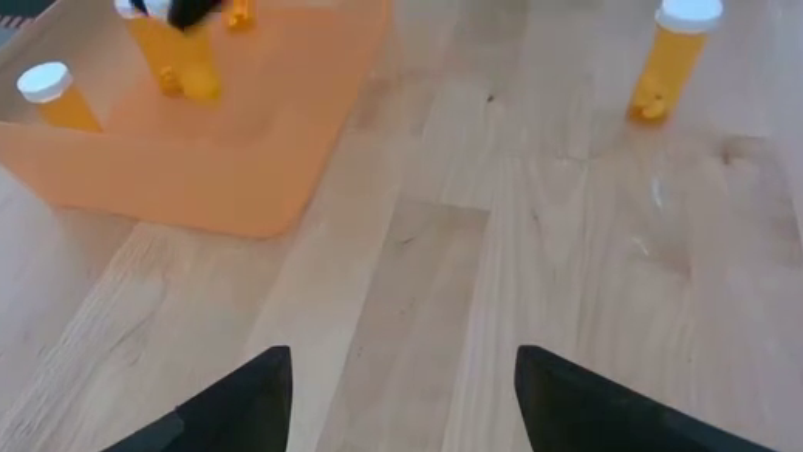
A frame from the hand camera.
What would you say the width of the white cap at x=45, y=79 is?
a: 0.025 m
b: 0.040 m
a

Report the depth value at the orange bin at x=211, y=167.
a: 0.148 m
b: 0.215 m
b

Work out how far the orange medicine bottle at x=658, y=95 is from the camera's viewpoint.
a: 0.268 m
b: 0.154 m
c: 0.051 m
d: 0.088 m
a

